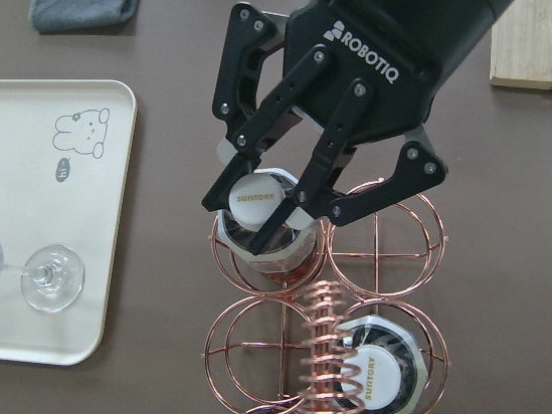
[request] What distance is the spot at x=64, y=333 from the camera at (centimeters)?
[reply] 48.0 centimeters
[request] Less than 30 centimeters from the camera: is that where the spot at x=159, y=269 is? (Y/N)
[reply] N
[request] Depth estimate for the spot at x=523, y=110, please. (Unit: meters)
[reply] 0.466 meters
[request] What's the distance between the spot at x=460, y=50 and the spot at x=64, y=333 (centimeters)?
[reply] 45.3 centimeters
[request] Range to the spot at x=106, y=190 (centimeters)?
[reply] 51.2 centimeters
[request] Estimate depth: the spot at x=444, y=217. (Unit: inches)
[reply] 17.8 inches
